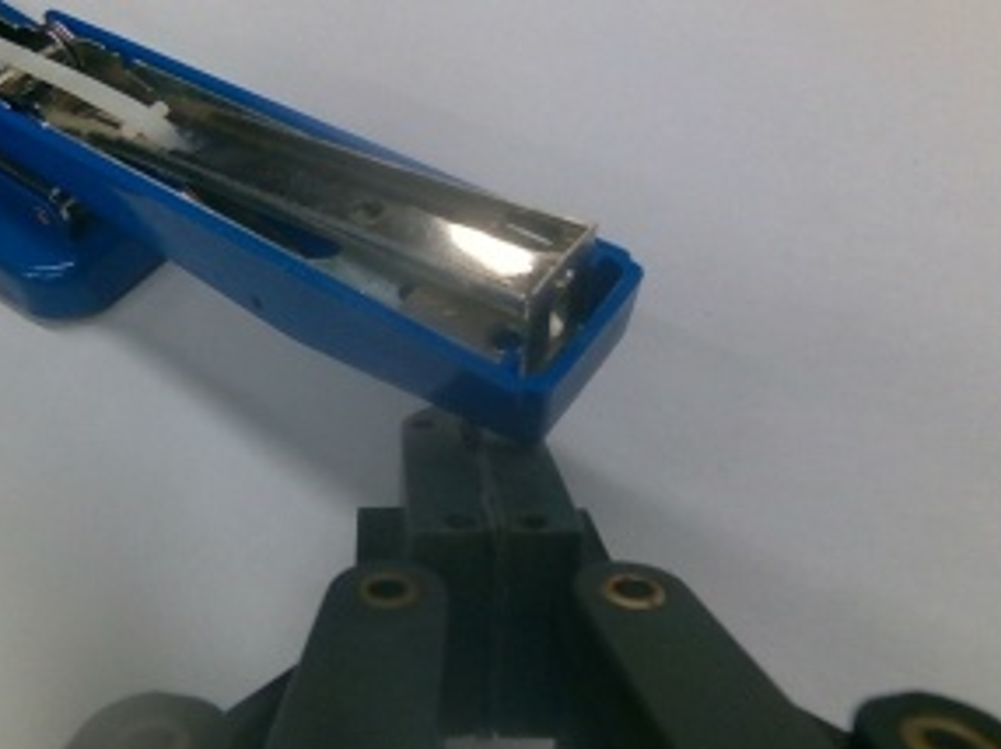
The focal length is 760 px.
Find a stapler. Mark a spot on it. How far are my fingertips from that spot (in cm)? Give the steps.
Where the fingertips would meet: pixel (454, 463), depth ≈ 11.2 cm
Stapler: pixel (54, 152), depth ≈ 11.5 cm
Ahead = object depth - fingertip depth = 11.5 - 11.2 = 0.3 cm
Right of the fingertips ≈ -6.1 cm
Down from the fingertips ≈ -4.7 cm
Total distance = √(ahead² + right² + down²) = √(0.3² + (-6.1)² + (-4.7)²) = 7.7 cm
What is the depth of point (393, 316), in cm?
9.0
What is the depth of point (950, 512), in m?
0.11
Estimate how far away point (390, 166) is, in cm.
9.8
